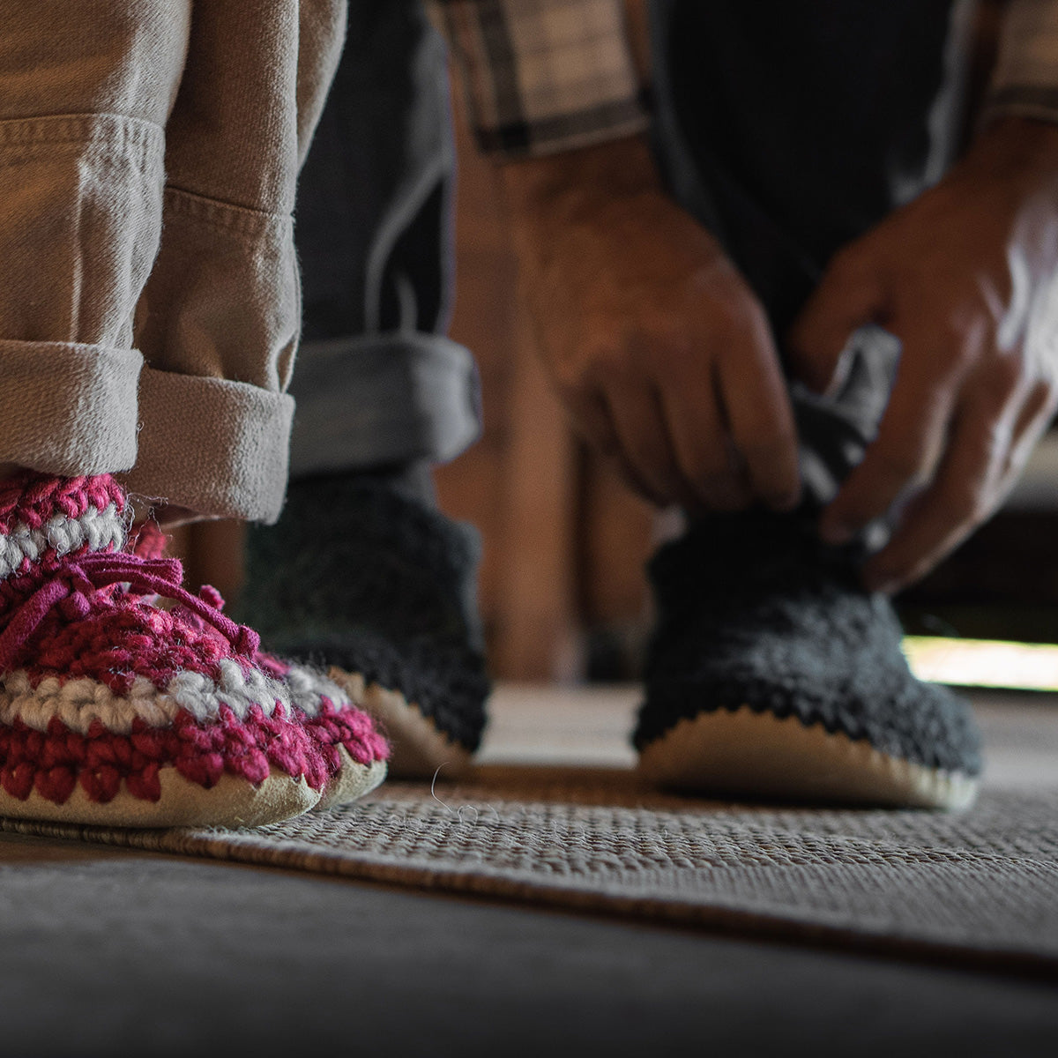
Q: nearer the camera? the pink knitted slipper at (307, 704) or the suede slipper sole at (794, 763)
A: the pink knitted slipper
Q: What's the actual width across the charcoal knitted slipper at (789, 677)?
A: approx. 102mm
